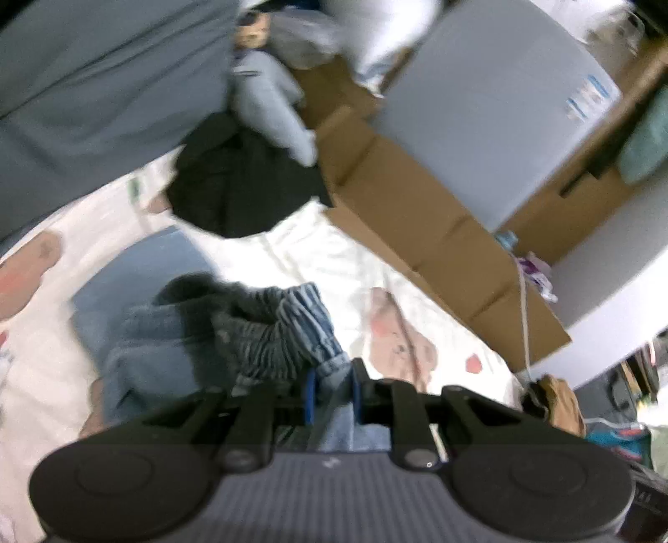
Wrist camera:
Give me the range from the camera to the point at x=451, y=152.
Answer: Looks like 24.2 in.
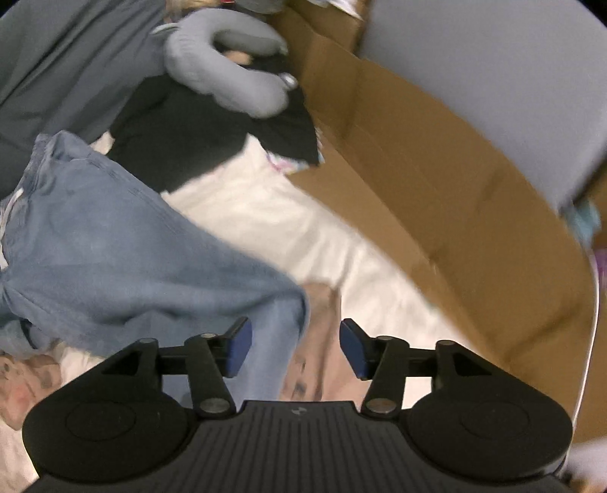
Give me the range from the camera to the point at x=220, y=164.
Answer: Looks like 16.2 in.
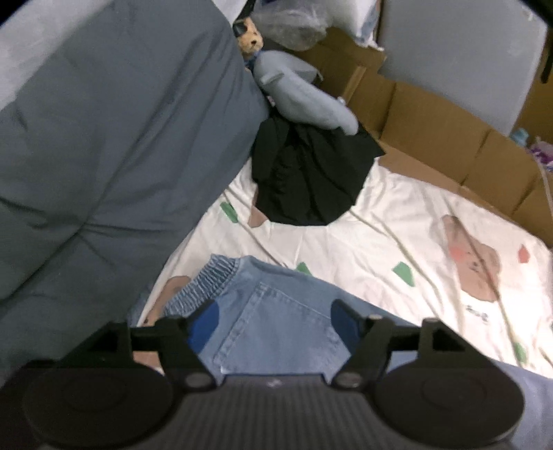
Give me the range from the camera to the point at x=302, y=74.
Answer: Looks like 21.2 in.
